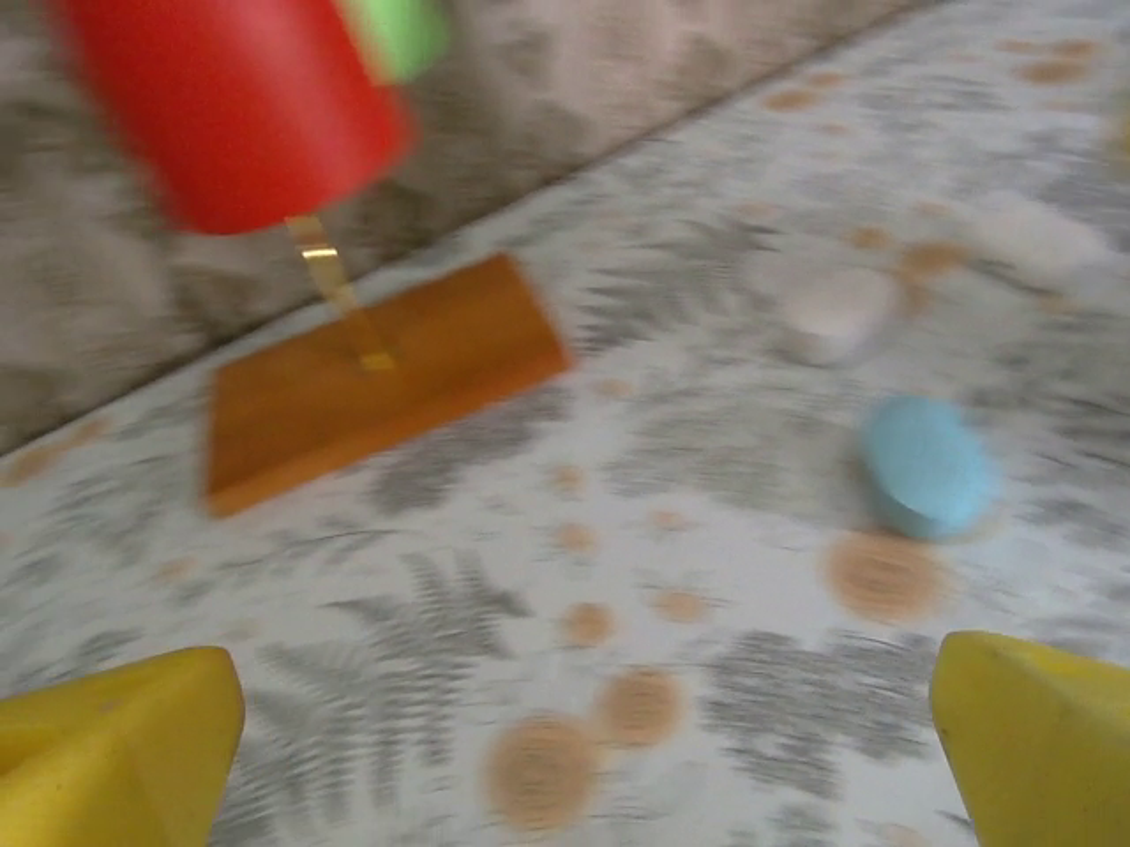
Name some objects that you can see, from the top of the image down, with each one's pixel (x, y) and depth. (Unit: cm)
1. white oval object: [1033, 242], 36.3 cm
2. white oval object: [828, 320], 32.9 cm
3. light blue oval object: [931, 477], 25.8 cm

